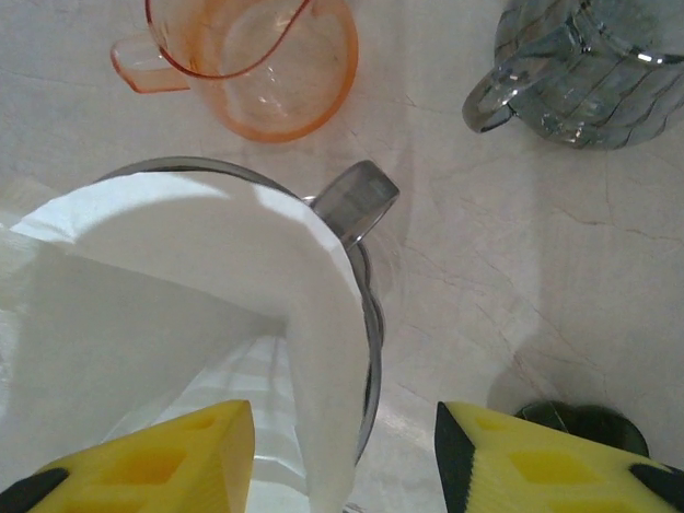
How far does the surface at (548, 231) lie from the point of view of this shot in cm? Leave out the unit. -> 25.4
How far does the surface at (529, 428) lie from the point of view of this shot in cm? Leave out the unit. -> 7.6
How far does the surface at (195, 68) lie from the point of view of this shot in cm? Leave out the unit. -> 27.5
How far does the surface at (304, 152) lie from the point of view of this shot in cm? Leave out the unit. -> 27.9
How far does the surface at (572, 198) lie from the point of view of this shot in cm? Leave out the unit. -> 25.0
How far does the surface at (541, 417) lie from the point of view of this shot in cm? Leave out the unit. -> 25.1
